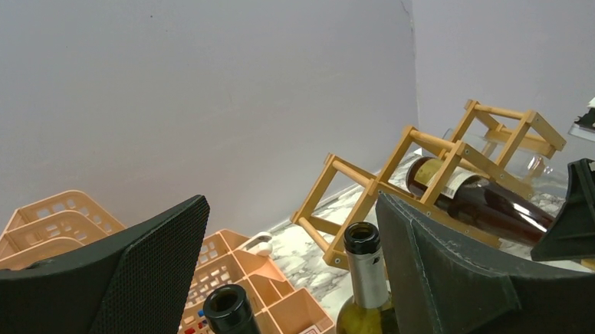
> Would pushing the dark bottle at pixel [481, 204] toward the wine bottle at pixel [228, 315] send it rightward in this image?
no
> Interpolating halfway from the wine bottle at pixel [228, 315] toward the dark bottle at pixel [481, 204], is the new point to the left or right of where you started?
right
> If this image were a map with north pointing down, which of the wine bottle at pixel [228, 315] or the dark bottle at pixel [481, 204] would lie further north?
the wine bottle
